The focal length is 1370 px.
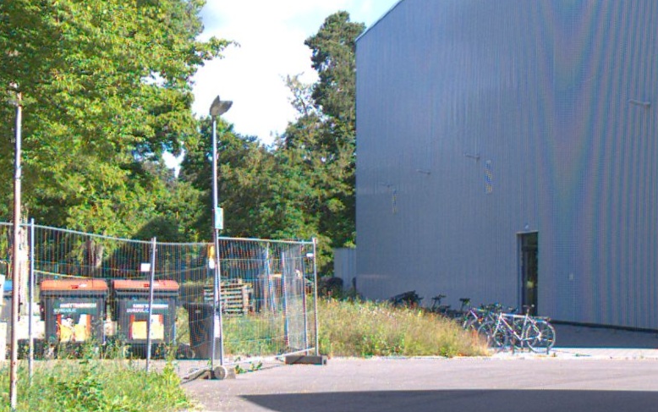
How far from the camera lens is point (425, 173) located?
61671mm

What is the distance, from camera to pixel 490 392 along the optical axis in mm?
17928

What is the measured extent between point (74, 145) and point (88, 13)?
34.6 ft

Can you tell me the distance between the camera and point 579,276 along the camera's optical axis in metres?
43.2

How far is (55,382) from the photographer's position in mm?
13243

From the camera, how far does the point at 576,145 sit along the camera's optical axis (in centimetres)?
4373

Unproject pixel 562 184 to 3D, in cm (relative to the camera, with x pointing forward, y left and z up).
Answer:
(4482, -749, 66)

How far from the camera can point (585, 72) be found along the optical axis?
43.0m

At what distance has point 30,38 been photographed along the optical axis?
26.5 metres

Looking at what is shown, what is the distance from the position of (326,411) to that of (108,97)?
29.2 feet

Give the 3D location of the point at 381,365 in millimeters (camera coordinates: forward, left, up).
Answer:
(23484, -883, -2602)

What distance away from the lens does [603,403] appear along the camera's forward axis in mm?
16856

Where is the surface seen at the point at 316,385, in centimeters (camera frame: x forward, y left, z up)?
(1919, 17, -241)

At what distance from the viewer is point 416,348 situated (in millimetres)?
27347
